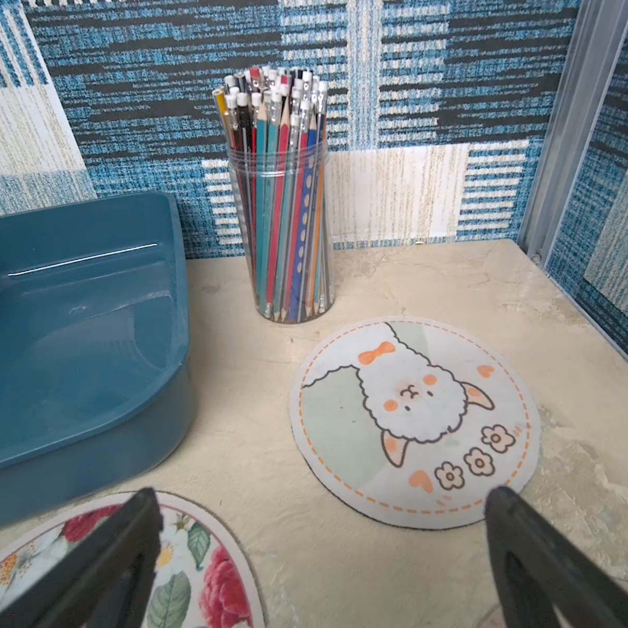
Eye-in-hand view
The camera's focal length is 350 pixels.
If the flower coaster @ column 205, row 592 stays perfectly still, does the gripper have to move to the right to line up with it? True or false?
False.

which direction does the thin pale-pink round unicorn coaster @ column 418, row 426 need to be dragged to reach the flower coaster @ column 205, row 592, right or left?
Left.

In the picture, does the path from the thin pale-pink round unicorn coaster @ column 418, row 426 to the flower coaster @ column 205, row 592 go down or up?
Down.

